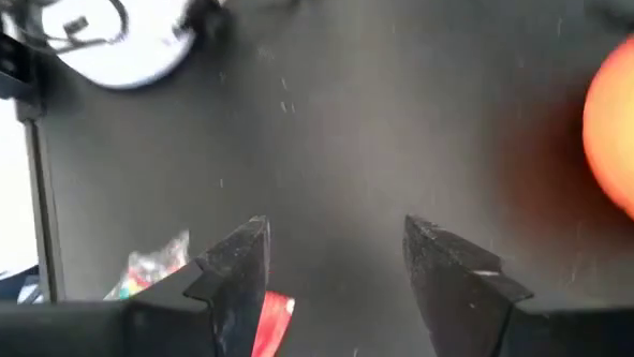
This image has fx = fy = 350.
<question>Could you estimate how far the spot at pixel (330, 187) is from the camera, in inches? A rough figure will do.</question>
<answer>11 inches</answer>
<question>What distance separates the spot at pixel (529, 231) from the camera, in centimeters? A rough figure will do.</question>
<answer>25 centimeters</answer>
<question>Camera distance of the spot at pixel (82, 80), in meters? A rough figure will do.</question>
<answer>0.30 meters</answer>
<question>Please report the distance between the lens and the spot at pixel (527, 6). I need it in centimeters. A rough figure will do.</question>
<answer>28 centimeters</answer>
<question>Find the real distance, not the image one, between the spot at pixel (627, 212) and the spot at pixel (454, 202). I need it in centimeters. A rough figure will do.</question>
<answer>10 centimeters</answer>
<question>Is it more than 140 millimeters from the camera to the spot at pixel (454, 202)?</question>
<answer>yes</answer>
